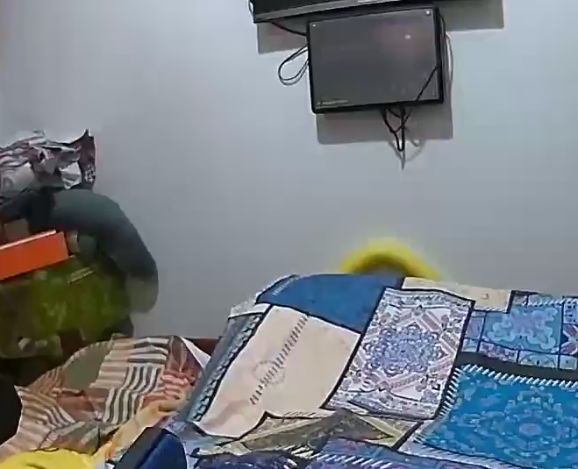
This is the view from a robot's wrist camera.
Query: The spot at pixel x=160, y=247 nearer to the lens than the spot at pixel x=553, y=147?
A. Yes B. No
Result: B
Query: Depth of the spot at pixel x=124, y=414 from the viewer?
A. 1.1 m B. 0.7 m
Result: A
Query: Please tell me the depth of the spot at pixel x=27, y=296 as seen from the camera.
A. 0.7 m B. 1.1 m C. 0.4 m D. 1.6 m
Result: D
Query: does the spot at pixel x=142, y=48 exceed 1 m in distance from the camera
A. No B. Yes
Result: B
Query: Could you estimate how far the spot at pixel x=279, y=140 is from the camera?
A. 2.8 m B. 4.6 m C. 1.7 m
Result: C
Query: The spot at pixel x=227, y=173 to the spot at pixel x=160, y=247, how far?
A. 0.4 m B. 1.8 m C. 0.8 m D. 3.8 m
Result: A
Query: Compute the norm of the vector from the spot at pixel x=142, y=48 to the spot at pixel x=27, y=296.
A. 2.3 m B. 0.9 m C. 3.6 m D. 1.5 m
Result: B
